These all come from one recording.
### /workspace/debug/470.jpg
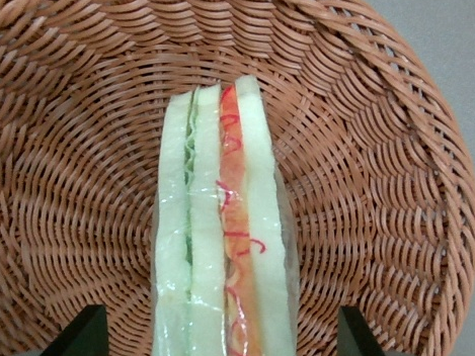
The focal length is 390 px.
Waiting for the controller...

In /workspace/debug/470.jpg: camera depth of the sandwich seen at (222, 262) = 144mm.
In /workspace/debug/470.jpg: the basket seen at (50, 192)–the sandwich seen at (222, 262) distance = 138mm.
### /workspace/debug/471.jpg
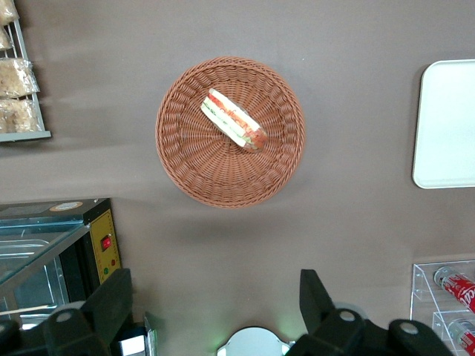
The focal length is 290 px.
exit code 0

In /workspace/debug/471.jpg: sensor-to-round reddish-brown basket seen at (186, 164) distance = 614mm.
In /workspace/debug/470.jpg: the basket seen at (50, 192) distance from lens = 233mm.
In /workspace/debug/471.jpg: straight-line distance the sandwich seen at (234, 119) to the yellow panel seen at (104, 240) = 369mm.
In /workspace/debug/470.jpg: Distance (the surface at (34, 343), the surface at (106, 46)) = 183mm.
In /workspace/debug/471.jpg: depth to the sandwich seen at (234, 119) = 508mm.
